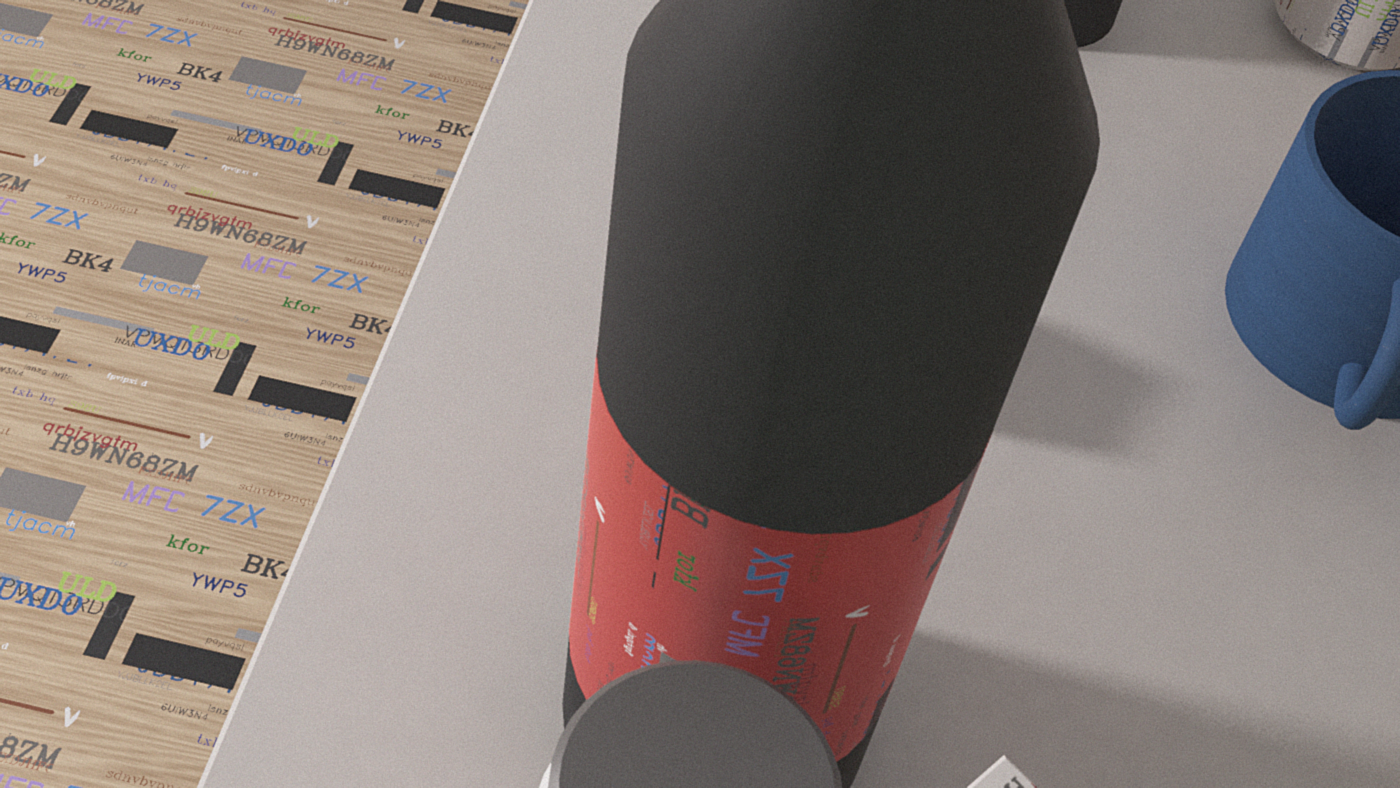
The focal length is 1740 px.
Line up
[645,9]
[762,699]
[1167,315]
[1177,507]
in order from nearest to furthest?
[762,699] < [1177,507] < [1167,315] < [645,9]

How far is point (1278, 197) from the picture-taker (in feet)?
1.917

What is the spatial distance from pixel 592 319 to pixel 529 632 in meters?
0.123

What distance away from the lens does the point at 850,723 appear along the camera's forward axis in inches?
17.03

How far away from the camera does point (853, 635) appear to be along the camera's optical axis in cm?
39.0

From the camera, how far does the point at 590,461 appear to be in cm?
39.2

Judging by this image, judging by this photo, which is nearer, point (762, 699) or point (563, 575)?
point (762, 699)

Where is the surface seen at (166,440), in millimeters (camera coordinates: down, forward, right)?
(34, 1280, -392)

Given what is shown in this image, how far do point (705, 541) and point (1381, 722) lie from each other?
0.874ft

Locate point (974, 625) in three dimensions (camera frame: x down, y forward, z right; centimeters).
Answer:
(7.0, 52.7, 8.3)

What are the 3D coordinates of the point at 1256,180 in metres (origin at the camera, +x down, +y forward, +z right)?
(-0.082, 0.666, 0.213)

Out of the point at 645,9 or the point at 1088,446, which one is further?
the point at 645,9

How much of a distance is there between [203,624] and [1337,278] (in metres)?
0.853

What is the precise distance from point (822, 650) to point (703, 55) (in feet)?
0.500

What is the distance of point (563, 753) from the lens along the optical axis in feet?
1.105

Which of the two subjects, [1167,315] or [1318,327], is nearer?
[1318,327]

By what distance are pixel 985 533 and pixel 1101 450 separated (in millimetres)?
56

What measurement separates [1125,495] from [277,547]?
0.803m

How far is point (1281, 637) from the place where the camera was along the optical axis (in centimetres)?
53.6

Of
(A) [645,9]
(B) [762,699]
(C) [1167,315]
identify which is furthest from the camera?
(A) [645,9]

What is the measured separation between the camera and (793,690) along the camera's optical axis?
0.403 metres

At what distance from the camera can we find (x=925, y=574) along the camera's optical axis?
0.391 meters

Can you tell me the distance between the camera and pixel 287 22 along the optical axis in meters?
1.580
